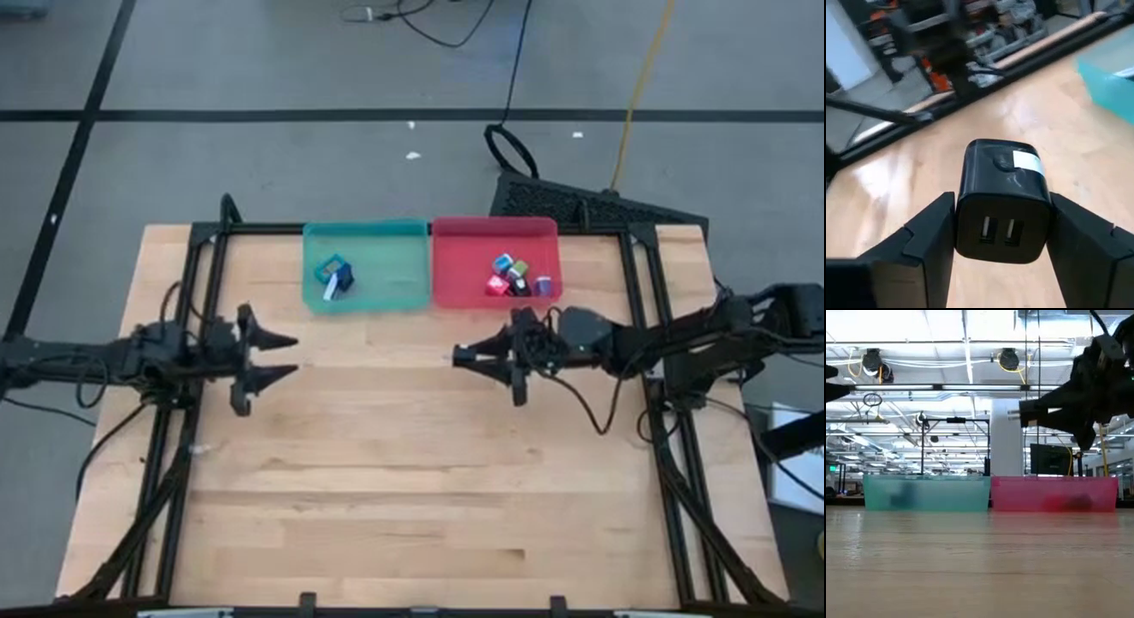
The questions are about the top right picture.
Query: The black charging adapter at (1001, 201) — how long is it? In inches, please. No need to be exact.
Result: approx. 2 inches
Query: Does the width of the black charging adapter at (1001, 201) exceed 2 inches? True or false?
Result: false
